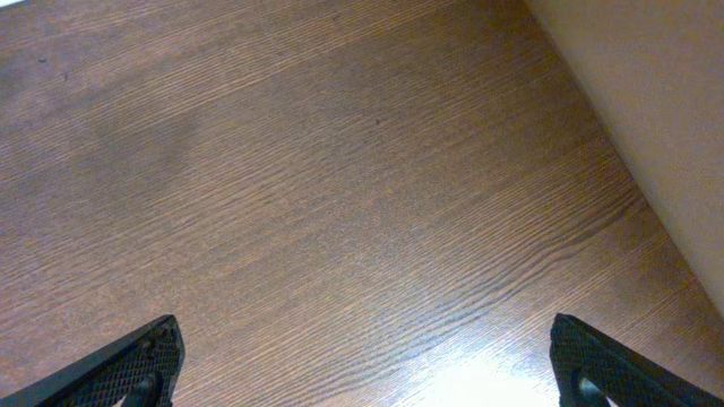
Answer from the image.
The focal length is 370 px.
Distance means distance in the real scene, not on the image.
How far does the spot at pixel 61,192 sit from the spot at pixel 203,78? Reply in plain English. The segment joining the spot at pixel 203,78 and the spot at pixel 61,192 has a length of 5.7 inches.
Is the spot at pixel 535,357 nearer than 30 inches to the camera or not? Yes
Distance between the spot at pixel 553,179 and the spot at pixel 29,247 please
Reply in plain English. The distance separating the spot at pixel 553,179 and the spot at pixel 29,247 is roughly 17.6 inches.
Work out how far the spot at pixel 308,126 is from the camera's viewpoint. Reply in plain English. From the lens, the spot at pixel 308,126 is about 12.9 inches away.
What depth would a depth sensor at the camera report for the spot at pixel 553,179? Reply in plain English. From where the picture was taken, the spot at pixel 553,179 is about 13.8 inches away.
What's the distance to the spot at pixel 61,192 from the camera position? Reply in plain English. The spot at pixel 61,192 has a depth from the camera of 11.4 inches.
